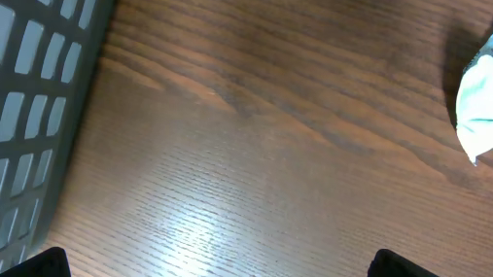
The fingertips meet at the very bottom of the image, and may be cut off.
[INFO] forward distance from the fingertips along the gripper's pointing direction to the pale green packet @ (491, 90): 4.7 in
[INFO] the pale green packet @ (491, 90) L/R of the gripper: right
